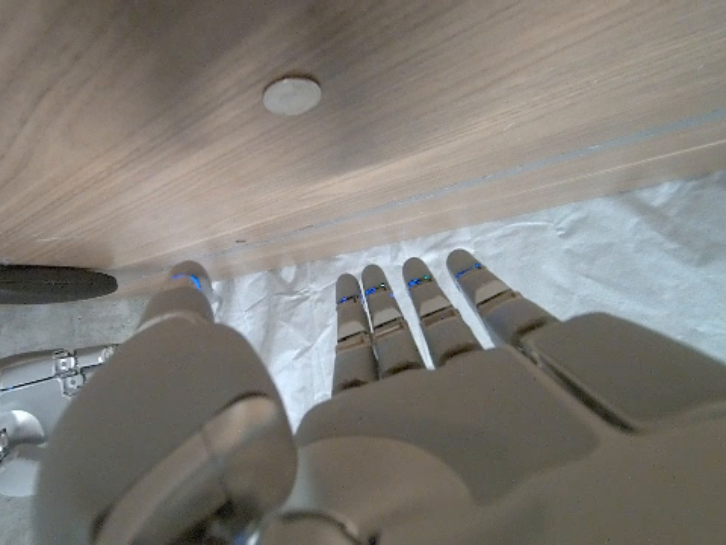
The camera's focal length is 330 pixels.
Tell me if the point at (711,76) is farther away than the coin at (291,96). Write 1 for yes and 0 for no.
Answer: 1
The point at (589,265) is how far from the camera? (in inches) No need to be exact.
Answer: I'd say 20 in.
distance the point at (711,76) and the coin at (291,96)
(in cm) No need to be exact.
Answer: I get 22 cm.
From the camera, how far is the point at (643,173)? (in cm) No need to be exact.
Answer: Close to 42 cm.
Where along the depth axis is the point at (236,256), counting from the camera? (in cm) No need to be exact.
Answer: Somewhere near 49 cm.
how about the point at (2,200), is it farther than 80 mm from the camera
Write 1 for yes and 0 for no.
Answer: 1
